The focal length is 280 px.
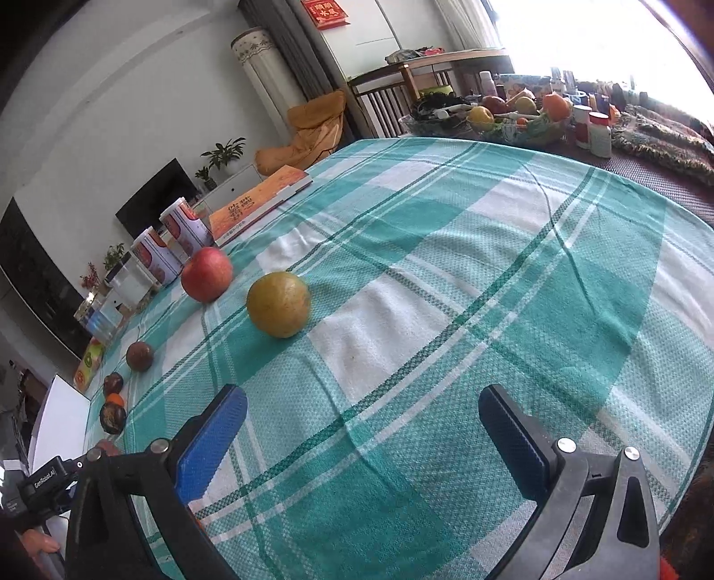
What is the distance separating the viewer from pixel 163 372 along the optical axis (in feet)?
0.831

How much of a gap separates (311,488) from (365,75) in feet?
7.226

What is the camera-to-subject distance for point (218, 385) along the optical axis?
0.203 m

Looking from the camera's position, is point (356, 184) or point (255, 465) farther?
point (356, 184)

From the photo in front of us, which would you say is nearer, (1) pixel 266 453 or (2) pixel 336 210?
(1) pixel 266 453

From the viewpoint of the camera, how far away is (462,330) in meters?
0.151

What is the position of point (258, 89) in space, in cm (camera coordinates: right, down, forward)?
(-98.7, -209.8, 189.0)

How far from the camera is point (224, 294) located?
30.1 cm

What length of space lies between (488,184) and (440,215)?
0.237 ft

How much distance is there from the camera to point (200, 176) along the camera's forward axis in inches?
85.42

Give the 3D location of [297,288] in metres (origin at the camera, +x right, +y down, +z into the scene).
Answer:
(-0.045, -0.013, 0.190)

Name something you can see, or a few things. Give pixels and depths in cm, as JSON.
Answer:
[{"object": "yellow-green fruit", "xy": [279, 304], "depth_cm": 18.2}]

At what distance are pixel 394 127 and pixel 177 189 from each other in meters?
2.121

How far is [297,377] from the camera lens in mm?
179

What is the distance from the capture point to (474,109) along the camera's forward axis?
0.466 metres

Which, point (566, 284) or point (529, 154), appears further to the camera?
point (529, 154)

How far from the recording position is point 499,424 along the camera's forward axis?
8.5 cm

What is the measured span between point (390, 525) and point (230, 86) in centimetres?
320.2
